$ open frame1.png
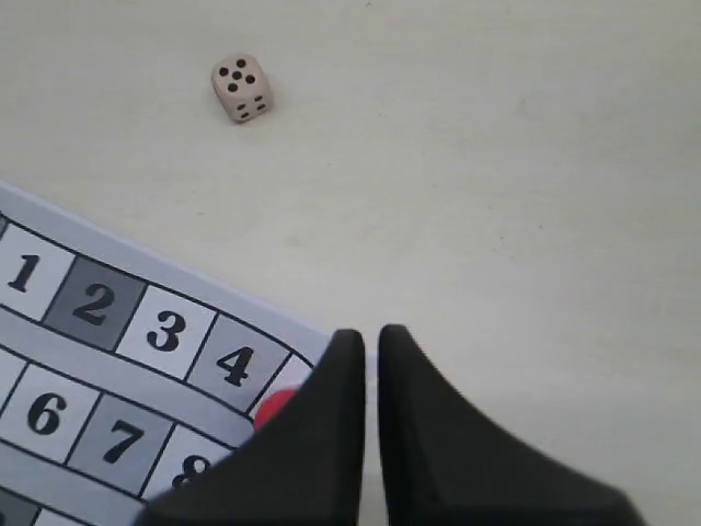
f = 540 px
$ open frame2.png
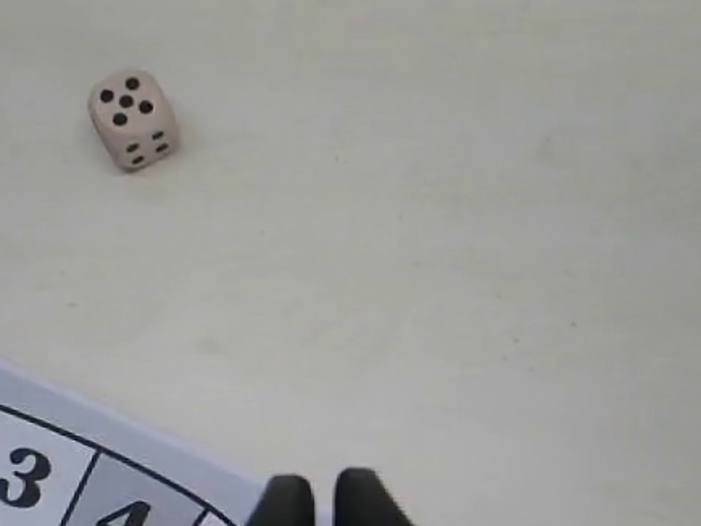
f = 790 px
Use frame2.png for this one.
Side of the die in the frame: left.
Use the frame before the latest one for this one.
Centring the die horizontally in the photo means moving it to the right.
